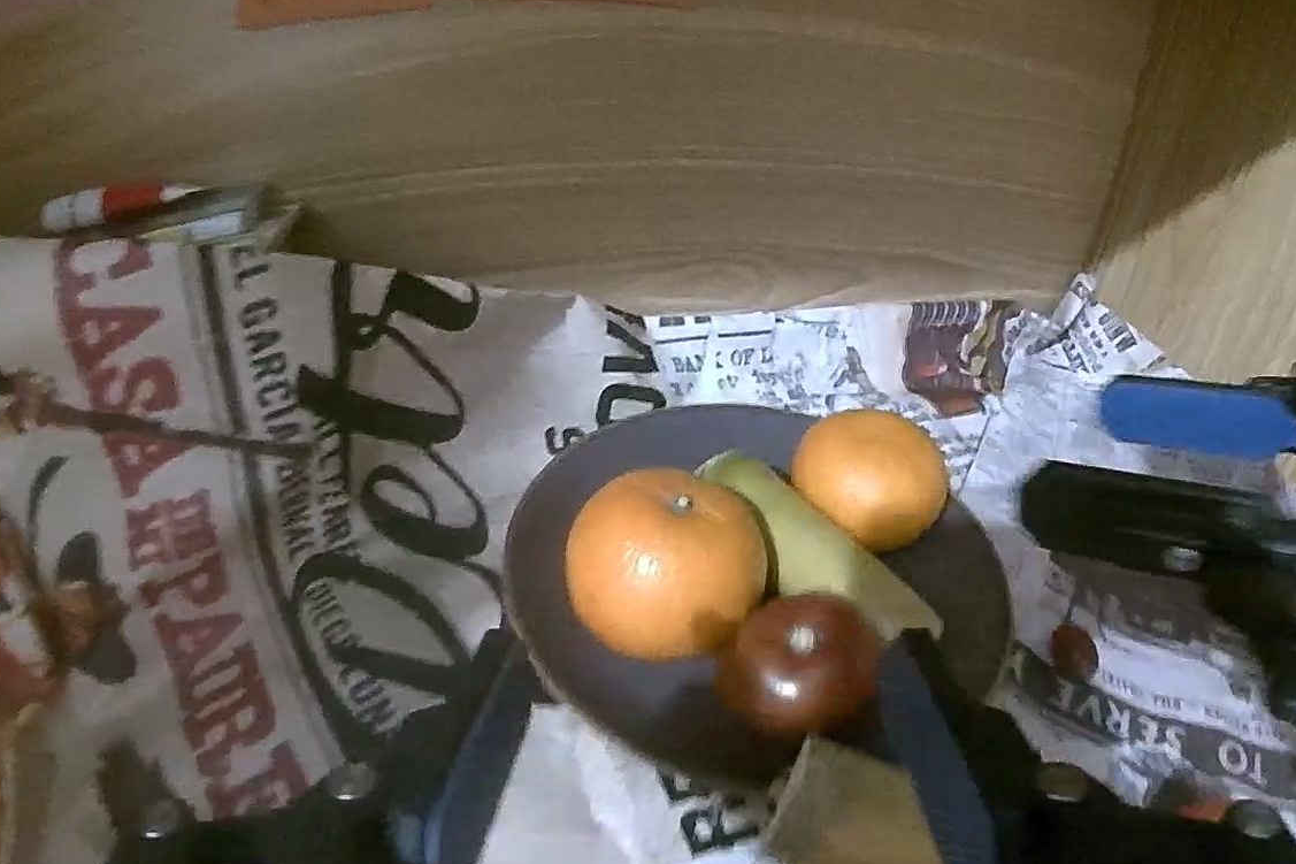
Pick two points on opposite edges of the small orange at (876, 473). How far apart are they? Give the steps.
Physical size ≈ 6.1 cm
Edge pixels: (816, 423), (933, 522)
Apparent size = √((933 − 816)² + (522 − 423)²) = 153 px
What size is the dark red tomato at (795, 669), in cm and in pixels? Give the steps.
Physical size ≈ 4.6 cm
Edge pixels: (747, 718), (857, 608)
Apparent size = √((857 − 747)² + (718 − 608)²) = 156 px
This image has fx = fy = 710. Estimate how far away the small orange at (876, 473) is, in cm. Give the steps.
Depth = focal length × physical size ÷ apparent size = 710 × 6.1 ÷ 153 = 28.3 cm
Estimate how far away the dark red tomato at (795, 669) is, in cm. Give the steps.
Depth = focal length × physical size ÷ apparent size = 710 × 4.6 ÷ 156 = 20.9 cm
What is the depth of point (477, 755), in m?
0.085
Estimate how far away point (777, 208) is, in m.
0.358
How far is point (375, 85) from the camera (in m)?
0.248
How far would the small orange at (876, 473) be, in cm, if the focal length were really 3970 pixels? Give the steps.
Depth = focal length × physical size ÷ apparent size = 3970 × 6.1 ÷ 153 = 158.3 cm
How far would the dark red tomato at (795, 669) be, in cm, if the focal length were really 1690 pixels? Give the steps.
Depth = focal length × physical size ÷ apparent size = 1690 × 4.6 ÷ 156 = 49.8 cm
